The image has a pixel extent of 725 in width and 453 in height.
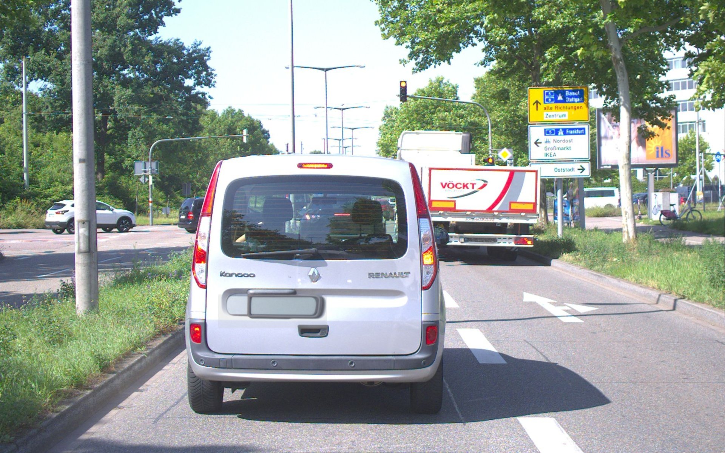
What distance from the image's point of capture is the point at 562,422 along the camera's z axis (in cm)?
885

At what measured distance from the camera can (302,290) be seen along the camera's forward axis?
26.5 ft

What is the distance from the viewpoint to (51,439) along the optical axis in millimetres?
7602

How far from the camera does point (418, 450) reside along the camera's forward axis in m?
7.79

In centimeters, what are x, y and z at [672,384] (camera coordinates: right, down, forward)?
(260, 135, 1077)

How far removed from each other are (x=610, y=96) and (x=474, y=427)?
37.0 metres

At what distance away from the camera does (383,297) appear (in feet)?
26.5

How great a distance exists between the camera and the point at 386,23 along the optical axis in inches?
1718

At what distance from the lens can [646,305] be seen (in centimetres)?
1864

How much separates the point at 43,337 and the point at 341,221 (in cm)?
390

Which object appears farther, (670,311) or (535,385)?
(670,311)

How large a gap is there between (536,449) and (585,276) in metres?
18.0

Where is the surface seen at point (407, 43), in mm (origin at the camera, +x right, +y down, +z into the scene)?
(1615, -6062, 44325)

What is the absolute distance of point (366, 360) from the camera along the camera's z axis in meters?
8.07

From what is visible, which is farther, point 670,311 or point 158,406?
point 670,311

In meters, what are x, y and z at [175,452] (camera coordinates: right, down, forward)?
(-1.10, 1.37, 7.74)

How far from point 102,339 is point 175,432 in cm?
270

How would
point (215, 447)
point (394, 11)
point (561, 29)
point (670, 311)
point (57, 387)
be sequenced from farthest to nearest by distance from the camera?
point (394, 11), point (561, 29), point (670, 311), point (57, 387), point (215, 447)

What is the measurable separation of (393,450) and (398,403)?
0.74 metres

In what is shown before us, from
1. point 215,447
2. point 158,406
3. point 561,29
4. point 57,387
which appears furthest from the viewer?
point 561,29

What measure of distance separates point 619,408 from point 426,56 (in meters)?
35.3

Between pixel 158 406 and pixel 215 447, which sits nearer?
pixel 215 447

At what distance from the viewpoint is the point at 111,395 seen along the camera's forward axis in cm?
935
